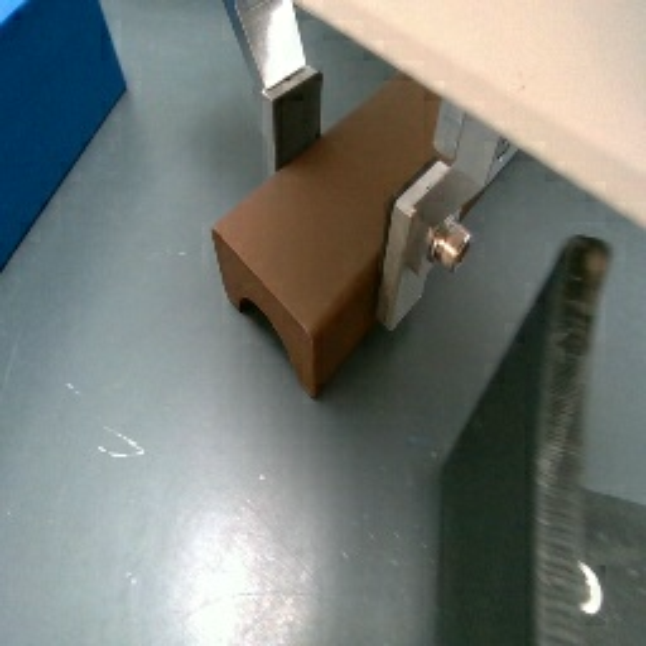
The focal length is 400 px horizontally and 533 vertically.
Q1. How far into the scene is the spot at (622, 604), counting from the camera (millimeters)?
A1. 100 millimeters.

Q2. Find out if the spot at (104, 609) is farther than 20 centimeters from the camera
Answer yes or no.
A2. No.

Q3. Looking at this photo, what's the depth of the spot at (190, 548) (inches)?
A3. 4.4 inches.

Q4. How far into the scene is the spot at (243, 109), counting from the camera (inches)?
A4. 8.1 inches.

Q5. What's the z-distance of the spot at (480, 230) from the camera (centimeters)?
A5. 16.7 centimeters.

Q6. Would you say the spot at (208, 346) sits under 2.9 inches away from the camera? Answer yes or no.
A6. No.

